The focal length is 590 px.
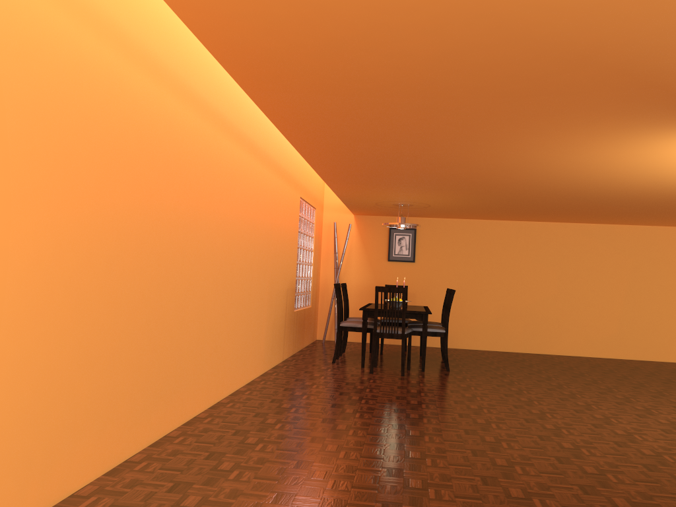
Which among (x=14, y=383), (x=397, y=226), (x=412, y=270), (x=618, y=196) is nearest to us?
(x=14, y=383)

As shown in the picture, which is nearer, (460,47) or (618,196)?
(460,47)

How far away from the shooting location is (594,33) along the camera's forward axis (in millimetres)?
1937

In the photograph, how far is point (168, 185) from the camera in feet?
9.67

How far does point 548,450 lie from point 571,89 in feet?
6.12

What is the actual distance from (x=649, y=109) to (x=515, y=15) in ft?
4.12

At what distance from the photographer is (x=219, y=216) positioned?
3747 millimetres

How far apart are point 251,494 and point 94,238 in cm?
118

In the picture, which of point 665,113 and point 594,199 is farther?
point 594,199

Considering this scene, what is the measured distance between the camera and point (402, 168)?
4454mm

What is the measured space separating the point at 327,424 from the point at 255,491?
1146 millimetres

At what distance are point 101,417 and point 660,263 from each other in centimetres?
717

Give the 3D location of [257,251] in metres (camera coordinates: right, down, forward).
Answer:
(-0.65, -0.01, 4.71)

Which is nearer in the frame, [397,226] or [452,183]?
[452,183]

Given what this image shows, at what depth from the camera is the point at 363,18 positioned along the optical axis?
1910 millimetres

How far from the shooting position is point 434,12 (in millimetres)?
1844

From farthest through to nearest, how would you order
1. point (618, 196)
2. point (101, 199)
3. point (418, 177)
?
point (618, 196), point (418, 177), point (101, 199)

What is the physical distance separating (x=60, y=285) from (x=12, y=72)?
727 millimetres

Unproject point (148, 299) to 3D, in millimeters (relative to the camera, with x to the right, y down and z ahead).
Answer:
(-902, 218, 2781)

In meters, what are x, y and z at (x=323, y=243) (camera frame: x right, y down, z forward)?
(-0.20, -0.13, 7.99)

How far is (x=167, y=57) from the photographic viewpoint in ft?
9.42

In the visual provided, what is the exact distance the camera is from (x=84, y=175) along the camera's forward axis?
220 cm

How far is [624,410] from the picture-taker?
4248 millimetres
